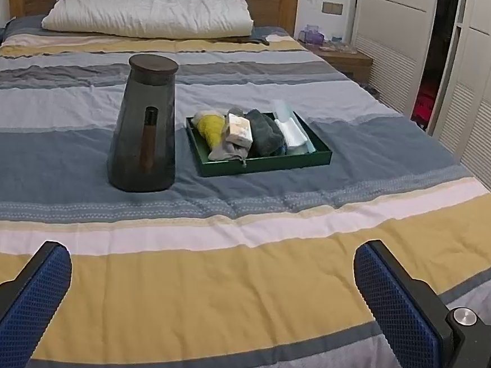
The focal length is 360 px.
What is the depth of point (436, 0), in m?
1.633
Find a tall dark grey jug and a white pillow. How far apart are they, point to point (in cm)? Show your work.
Tall dark grey jug: at (143, 148), depth ≈ 67.6 cm
White pillow: at (93, 9), depth ≈ 169.1 cm
Gap in the image plane ≈ 87.8 cm
Depth gap = 169.1 − 67.6 = 101.5 cm
Distance = √(gap in the image plane² + depth gap²) = √(87.8² + 101.5²) = 134.2 cm
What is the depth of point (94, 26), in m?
1.701
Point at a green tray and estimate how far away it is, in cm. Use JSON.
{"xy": [208, 169], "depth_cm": 76.4}
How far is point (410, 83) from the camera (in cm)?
192.2
